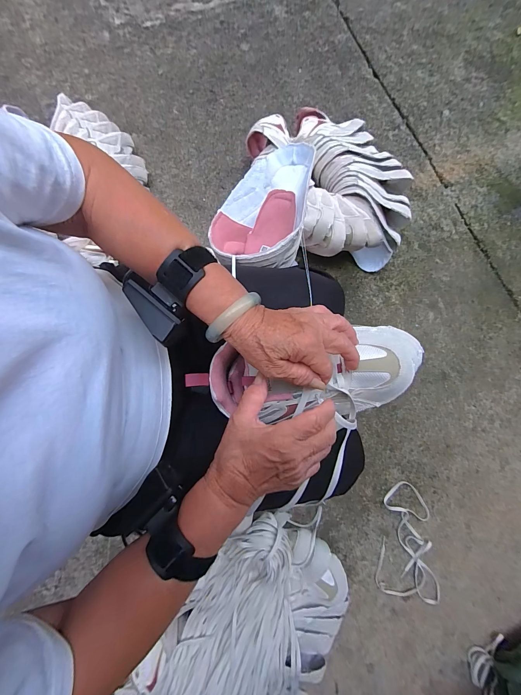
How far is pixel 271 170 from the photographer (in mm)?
479

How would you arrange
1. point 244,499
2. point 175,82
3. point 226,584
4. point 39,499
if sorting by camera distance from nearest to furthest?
point 39,499, point 244,499, point 226,584, point 175,82

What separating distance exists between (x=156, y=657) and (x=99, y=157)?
2.853 ft

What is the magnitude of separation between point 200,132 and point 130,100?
26.2 centimetres

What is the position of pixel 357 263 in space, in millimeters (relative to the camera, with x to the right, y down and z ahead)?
(299, -260, 884)

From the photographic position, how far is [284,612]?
0.588 metres

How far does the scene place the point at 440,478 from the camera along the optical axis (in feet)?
2.549

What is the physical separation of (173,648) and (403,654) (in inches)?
22.26

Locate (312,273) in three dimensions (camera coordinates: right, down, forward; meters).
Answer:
(0.076, -0.108, 0.417)

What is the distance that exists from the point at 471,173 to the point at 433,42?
55.3 centimetres

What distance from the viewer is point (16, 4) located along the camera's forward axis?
1.062 meters

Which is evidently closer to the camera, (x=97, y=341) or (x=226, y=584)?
(x=97, y=341)

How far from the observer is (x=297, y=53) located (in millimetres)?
1043

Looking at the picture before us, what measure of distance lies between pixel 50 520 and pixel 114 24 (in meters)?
1.591

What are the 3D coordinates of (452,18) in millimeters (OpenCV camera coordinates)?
(724, -1243, 1084)

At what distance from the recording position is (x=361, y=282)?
2.905 ft

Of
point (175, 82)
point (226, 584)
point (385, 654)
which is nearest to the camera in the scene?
point (226, 584)

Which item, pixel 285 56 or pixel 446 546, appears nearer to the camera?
pixel 446 546

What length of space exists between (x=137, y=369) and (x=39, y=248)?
14.7 cm

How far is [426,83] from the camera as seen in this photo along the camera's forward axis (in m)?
1.021

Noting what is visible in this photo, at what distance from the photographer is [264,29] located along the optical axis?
104.8 centimetres

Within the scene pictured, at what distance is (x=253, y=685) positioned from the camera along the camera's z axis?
1.852 feet

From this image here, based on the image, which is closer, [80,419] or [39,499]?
[39,499]
